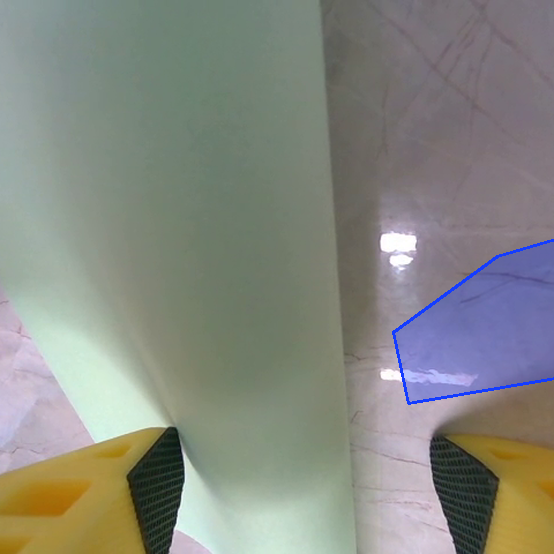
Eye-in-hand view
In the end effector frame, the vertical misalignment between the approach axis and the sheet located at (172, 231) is 46 mm up.
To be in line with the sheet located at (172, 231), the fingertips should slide 24 mm left.
